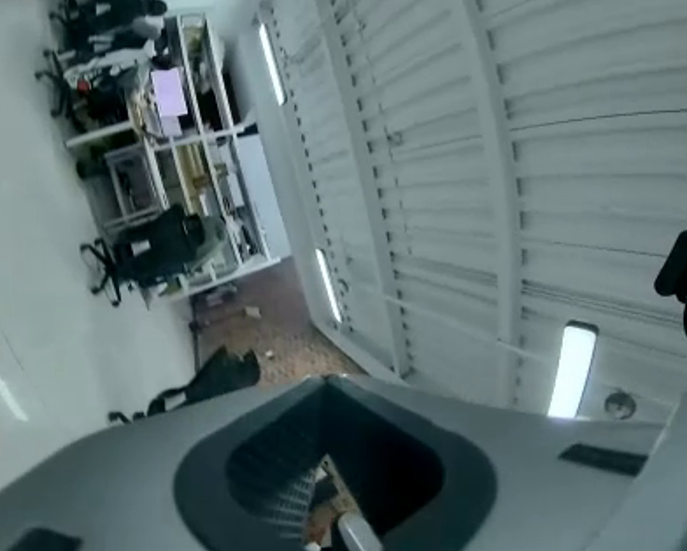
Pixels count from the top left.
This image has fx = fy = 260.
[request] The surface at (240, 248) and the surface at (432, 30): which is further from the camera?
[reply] the surface at (240, 248)
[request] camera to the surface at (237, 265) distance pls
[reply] roughly 6.11 meters
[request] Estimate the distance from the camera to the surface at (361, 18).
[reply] roughly 2.93 meters
